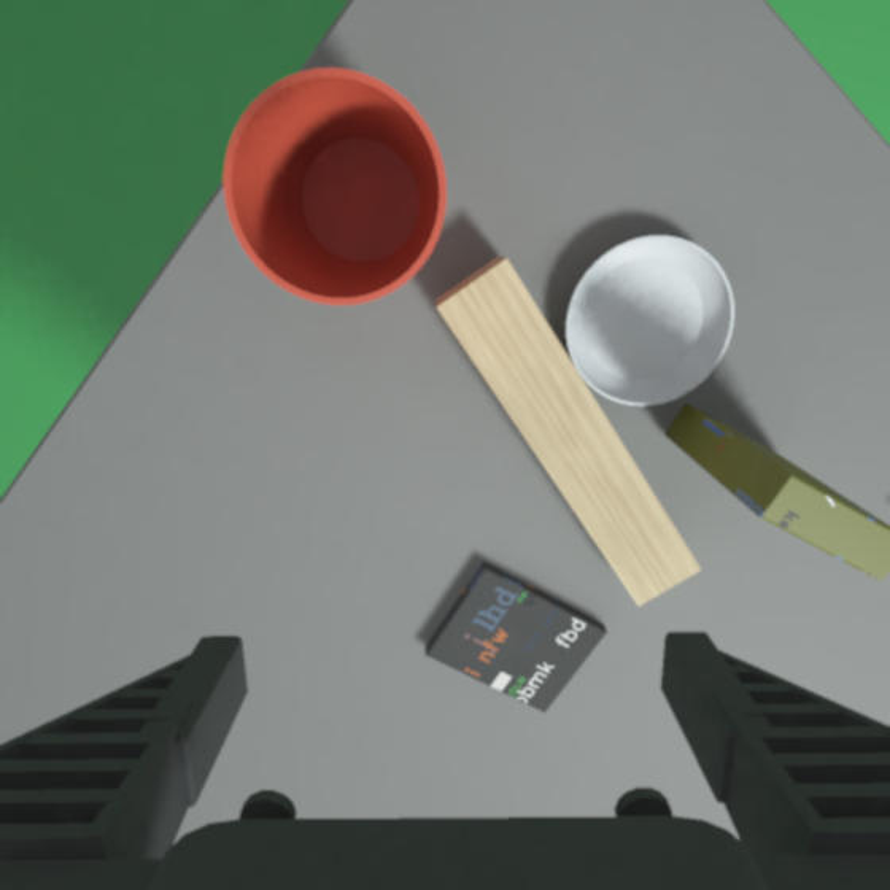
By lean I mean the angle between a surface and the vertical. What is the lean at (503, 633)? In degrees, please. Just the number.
90

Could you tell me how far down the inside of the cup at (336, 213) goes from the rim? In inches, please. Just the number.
3.3

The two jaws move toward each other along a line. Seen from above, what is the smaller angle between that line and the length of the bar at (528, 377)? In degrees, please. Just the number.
57

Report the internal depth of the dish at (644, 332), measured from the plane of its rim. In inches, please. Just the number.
0.4

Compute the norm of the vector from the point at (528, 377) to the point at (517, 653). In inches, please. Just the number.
5.7

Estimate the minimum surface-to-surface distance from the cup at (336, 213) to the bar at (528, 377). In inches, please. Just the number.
0.8

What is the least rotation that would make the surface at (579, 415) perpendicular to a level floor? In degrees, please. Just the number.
90

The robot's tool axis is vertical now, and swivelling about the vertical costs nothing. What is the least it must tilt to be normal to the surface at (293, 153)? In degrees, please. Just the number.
84

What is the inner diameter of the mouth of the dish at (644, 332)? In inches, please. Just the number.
2.7

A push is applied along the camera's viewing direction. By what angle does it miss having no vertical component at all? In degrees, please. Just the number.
71

